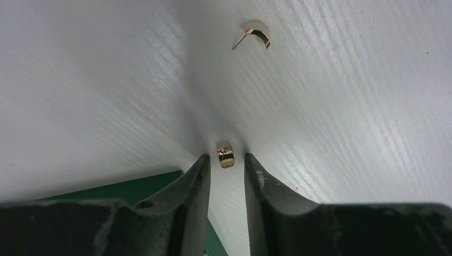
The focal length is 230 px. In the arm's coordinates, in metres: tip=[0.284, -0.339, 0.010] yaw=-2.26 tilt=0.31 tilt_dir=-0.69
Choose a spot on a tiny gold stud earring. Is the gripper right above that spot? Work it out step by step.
Tiny gold stud earring: pixel (225, 152)
Spot straight below the gripper: (226, 157)
Offset right in the image ≈ 0.000 m
Offset up in the image ≈ 0.005 m
Image right, in the arm's axes = (cos(yaw), sin(yaw)) = (cos(-2.26), sin(-2.26)) = (-0.636, -0.772)
Image up, in the arm's axes = (-sin(yaw), cos(yaw)) = (0.772, -0.636)
Move = offset right · image right + offset up · image up = 0.000 · (-0.636, -0.772) + 0.005 · (0.772, -0.636) = (0.004, -0.003) m
New position = tip + move = (0.284, -0.339) + (0.004, -0.003) = (0.288, -0.342) m
Length of the move = √(0.004² + (-0.003)²) = 0.005 m
Lined up (within 0.02 m)? 0.005 < 0.02, so yes
